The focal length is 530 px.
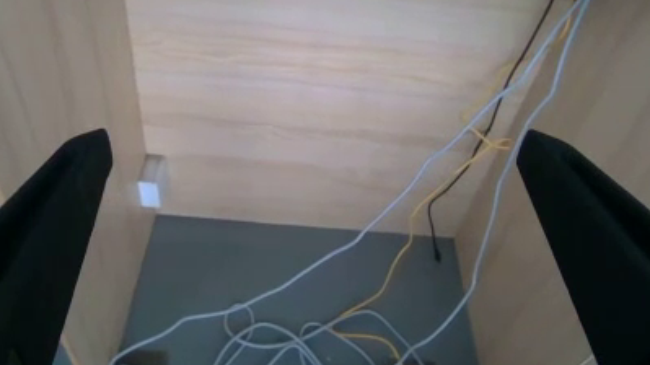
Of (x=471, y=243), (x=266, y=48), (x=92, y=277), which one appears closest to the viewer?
(x=92, y=277)

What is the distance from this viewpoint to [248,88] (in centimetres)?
101.7

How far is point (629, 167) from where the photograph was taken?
77.1 cm

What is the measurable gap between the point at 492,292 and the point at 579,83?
453mm

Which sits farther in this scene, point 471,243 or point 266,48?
point 471,243

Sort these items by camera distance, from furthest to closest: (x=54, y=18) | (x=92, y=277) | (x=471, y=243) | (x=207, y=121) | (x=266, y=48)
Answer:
(x=471, y=243) > (x=207, y=121) > (x=266, y=48) > (x=92, y=277) > (x=54, y=18)

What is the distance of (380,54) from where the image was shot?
0.973 m

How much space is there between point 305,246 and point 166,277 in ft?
1.062

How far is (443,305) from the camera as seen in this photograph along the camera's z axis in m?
1.233

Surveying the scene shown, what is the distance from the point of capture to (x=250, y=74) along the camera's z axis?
0.992m

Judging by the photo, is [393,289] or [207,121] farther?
[393,289]

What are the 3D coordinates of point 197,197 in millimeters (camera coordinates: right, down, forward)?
(-297, 38, 1238)

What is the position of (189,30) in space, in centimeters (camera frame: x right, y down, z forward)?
(-23.8, -26.6, 92.2)

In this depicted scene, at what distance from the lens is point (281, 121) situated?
1078mm

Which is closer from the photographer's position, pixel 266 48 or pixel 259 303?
pixel 266 48

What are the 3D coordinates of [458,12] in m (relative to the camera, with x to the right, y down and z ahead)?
(0.222, -0.285, 0.919)

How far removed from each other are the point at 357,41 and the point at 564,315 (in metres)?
0.562

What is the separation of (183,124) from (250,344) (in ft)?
1.554

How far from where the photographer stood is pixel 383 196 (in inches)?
49.19

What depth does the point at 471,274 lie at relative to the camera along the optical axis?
1.228 m

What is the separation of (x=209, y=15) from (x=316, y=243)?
0.601 meters

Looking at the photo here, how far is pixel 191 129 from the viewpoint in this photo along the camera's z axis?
42.88 inches

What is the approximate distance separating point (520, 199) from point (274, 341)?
0.567m
